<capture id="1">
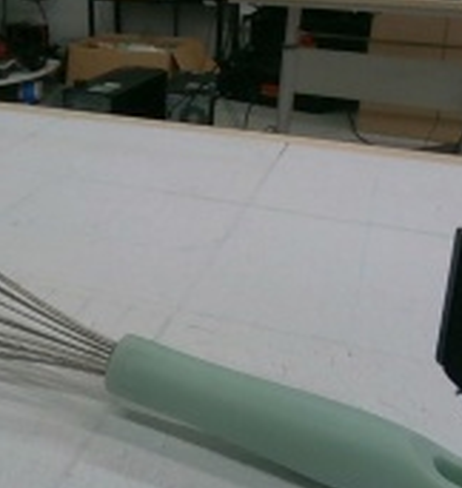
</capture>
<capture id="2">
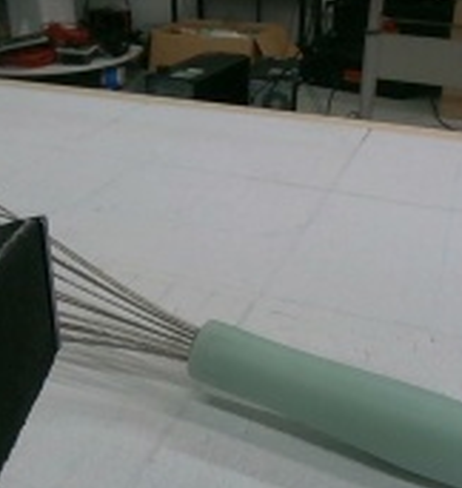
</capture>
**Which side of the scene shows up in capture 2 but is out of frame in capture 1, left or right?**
Left.

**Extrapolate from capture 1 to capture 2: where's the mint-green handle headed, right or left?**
Right.

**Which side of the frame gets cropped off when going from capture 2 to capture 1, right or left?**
Left.

